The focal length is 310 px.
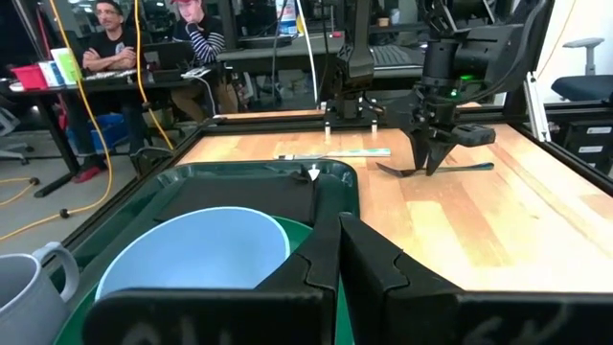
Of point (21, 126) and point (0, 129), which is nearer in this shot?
point (0, 129)

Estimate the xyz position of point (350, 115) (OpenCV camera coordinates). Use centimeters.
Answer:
(9.6, -14.3, 73.6)

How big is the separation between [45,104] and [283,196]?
105.71 inches

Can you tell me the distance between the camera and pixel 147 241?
0.957 feet

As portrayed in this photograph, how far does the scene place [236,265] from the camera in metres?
0.321

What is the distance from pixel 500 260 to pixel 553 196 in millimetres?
183

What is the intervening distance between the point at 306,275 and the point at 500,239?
399 millimetres

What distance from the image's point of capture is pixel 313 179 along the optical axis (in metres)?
0.519

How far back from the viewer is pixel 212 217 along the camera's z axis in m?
0.326

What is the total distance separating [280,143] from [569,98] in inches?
98.30

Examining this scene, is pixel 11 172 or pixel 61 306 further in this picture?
pixel 11 172

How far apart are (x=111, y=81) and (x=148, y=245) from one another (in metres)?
1.976

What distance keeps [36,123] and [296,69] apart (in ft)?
11.731

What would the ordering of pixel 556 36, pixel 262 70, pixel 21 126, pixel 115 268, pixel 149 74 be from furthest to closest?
pixel 21 126, pixel 556 36, pixel 149 74, pixel 262 70, pixel 115 268

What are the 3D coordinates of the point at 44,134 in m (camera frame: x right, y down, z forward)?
(-2.901, -0.449, 3.359)

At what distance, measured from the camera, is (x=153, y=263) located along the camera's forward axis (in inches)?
11.48

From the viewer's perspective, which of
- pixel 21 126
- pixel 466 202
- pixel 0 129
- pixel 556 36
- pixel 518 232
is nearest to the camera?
pixel 518 232

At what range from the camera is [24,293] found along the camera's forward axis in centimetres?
23.1

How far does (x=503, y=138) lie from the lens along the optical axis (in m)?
0.642

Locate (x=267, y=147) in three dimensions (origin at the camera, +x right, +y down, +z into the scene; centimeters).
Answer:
(-9.2, -6.3, 68.8)

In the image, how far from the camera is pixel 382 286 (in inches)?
2.53

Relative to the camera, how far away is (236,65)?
1.063 meters

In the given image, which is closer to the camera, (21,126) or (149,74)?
(149,74)
